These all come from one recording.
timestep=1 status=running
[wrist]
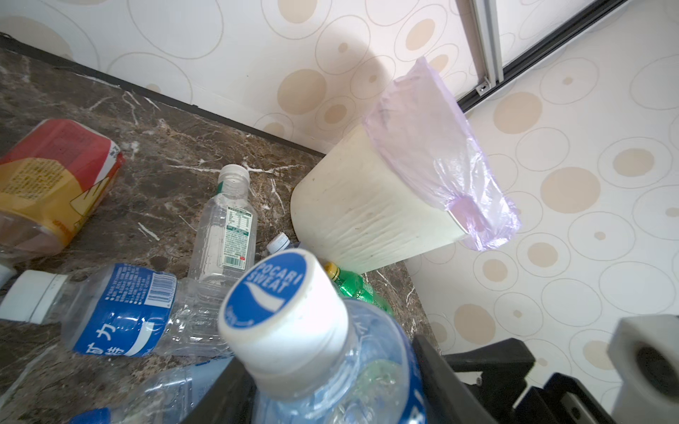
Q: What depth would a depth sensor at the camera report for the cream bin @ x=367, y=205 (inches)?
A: 13.3
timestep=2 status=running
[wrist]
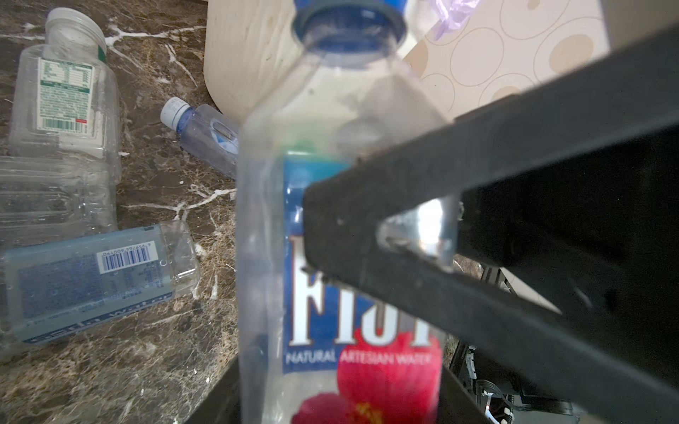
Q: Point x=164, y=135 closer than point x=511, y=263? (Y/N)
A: N
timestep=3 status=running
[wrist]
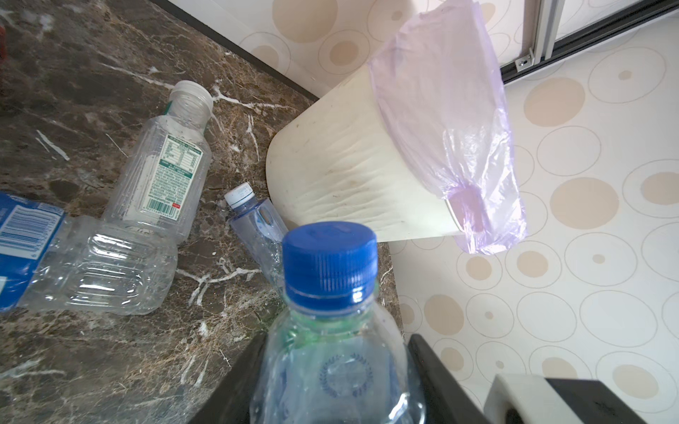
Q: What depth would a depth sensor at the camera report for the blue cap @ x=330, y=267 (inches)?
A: 2.7
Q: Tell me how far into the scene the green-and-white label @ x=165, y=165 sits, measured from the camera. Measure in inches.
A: 8.1
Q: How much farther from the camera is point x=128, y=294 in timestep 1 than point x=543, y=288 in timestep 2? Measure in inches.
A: 3.7
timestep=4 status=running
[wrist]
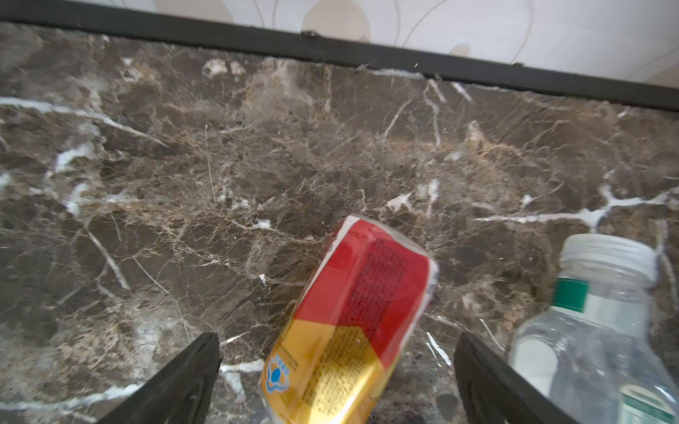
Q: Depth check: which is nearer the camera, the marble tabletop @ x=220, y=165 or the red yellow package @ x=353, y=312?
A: red yellow package
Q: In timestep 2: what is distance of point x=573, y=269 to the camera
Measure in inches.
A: 2.9
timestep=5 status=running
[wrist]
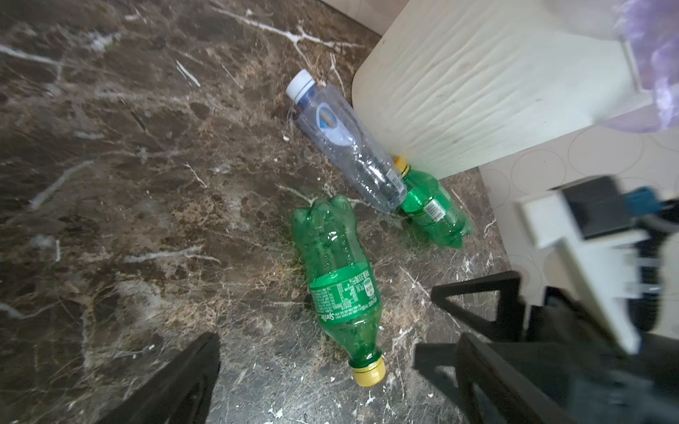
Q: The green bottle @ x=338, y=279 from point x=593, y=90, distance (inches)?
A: 10.4
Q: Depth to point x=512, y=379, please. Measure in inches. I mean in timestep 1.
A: 6.6
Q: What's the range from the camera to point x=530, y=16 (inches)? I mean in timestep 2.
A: 17.8
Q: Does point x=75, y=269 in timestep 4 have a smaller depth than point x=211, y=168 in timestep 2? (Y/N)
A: Y
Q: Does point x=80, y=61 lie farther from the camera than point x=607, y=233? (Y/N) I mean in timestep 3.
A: N
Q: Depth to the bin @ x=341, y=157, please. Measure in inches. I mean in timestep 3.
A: 10.9
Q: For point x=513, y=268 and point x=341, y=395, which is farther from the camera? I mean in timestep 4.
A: point x=513, y=268
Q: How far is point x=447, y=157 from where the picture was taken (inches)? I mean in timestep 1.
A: 10.3
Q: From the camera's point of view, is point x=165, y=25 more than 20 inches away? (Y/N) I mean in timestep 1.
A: N
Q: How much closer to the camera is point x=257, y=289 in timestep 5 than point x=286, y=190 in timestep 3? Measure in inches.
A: 5.2
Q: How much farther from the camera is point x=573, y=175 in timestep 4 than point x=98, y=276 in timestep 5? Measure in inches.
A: 1.5
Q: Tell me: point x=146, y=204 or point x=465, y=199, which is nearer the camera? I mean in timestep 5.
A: point x=146, y=204
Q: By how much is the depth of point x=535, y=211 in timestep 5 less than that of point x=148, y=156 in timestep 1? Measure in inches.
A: 5.9
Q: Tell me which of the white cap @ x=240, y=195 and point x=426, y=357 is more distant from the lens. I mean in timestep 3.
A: white cap @ x=240, y=195
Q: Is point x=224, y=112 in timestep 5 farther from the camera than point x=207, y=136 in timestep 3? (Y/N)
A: N
